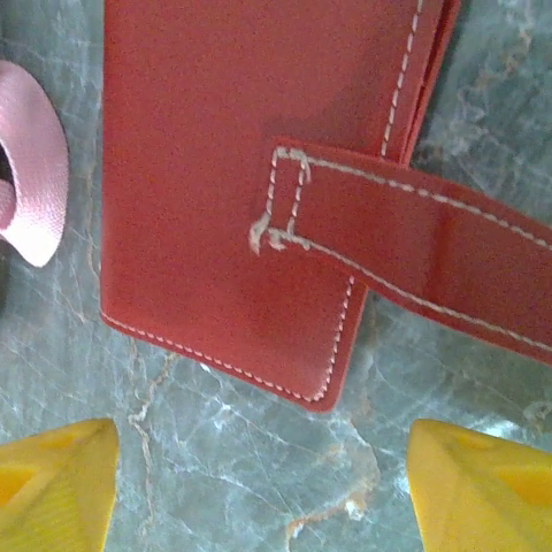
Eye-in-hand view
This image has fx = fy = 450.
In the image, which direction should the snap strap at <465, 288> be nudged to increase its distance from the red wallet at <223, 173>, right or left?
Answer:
Right.
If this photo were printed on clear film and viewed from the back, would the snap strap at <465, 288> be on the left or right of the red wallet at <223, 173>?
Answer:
Left.
